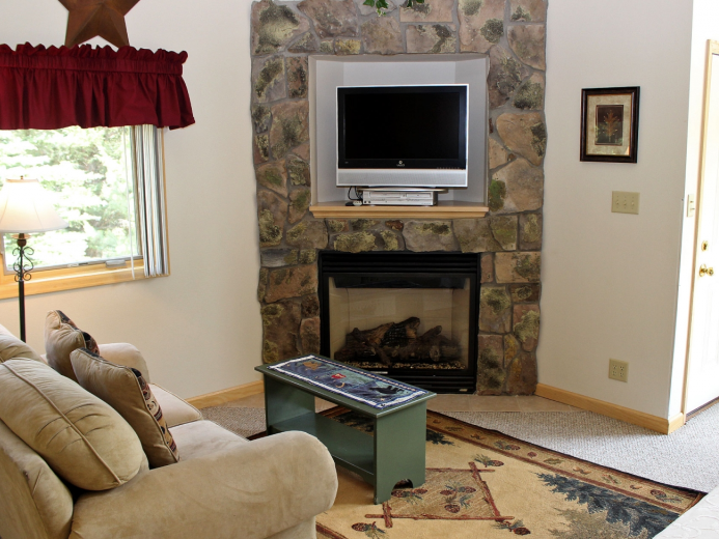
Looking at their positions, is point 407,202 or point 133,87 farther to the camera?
point 407,202

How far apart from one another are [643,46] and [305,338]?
98.2 inches

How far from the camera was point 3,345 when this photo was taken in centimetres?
243

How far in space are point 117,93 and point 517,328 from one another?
2.57 metres

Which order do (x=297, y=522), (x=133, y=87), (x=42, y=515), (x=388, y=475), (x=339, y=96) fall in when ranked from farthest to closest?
(x=339, y=96), (x=133, y=87), (x=388, y=475), (x=297, y=522), (x=42, y=515)

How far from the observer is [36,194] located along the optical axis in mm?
3005

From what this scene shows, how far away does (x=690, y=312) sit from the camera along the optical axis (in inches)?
142

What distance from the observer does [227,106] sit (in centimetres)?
393

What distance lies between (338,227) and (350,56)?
99 cm

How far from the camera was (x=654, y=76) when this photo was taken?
3428 mm

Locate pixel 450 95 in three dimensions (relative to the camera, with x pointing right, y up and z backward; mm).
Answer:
(531, 1010, -3978)

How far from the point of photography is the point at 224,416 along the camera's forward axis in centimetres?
393

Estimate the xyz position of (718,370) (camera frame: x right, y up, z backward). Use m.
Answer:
(2.10, -0.59, -3.99)

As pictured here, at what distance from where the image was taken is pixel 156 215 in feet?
12.1

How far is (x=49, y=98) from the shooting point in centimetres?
319

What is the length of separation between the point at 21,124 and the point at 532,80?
2654 millimetres

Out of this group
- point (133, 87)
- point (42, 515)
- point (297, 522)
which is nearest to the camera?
point (42, 515)

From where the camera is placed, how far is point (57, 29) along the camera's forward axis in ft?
10.9

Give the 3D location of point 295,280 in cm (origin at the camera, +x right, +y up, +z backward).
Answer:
(-39, -7, -418)

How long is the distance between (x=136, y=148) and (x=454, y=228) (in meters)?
1.83

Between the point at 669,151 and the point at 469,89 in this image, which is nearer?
the point at 669,151

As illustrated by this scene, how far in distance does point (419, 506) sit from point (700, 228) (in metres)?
2.05

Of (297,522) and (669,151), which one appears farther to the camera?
(669,151)
